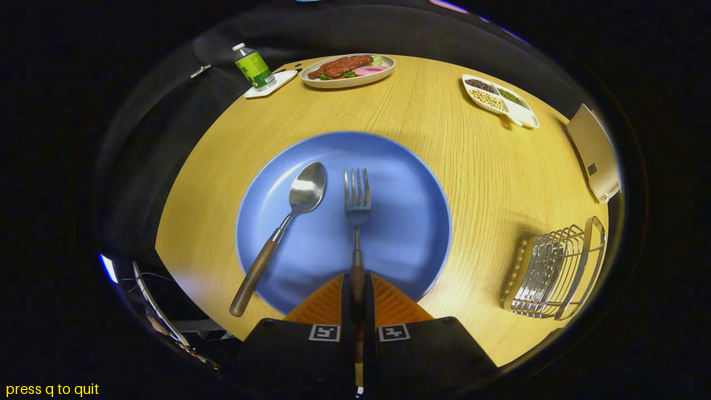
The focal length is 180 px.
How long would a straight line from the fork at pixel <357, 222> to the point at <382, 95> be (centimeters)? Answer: Looks like 23.9 cm.
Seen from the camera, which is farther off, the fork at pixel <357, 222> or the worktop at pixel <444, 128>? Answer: I'd go with the worktop.
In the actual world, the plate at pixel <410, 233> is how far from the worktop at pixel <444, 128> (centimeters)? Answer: About 16.6 cm, straight-line.
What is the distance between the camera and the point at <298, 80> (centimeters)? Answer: Around 31.7 cm.
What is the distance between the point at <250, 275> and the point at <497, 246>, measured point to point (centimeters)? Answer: Around 23.8 cm, point to point.
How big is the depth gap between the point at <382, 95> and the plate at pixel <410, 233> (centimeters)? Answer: 8.7 cm behind.
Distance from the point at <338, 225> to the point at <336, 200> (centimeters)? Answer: About 2.9 cm apart.
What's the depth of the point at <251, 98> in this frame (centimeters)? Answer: Depth: 32.9 cm.
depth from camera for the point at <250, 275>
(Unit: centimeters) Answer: The camera is 13.2 cm from the point at <250, 275>.
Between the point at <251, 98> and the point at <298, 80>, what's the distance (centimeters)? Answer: 13.9 cm
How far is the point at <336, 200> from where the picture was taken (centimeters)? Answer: Depth: 17.8 cm.
